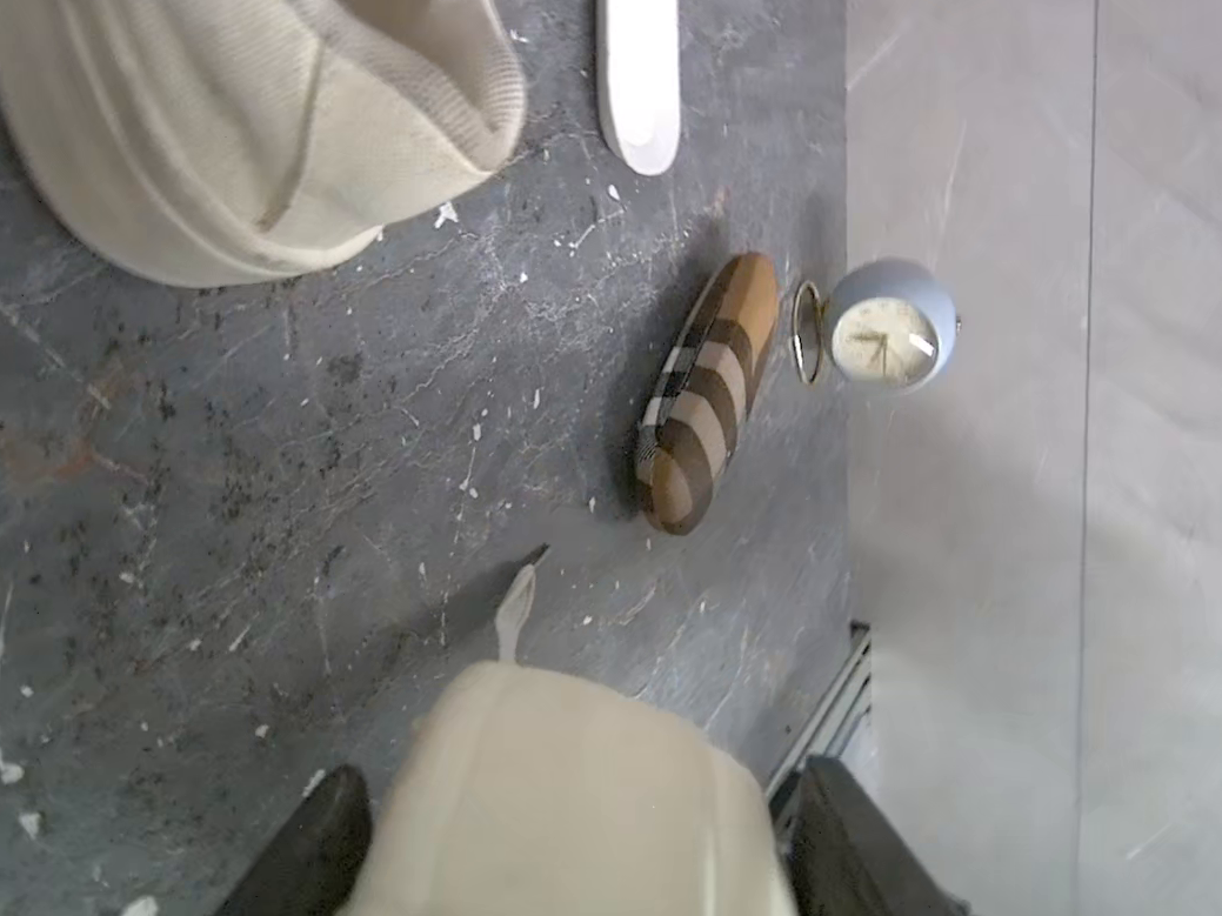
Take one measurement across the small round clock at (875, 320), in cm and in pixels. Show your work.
Actual span ≈ 8.5 cm
Opposite edges: (875, 261), (875, 388)
Span in pixels = 388 - 261 = 127 px
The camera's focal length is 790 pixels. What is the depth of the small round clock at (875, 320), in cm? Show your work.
Distance from the camera = focal length * actual span / span in pixels = 790 * 8.5 / 127 = 52.9 cm
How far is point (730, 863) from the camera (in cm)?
7.9
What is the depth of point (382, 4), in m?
0.170
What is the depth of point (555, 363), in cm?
32.2
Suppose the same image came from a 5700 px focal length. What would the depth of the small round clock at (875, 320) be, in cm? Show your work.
Distance from the camera = focal length * actual span / span in pixels = 5700 * 8.5 / 127 = 381.5 cm
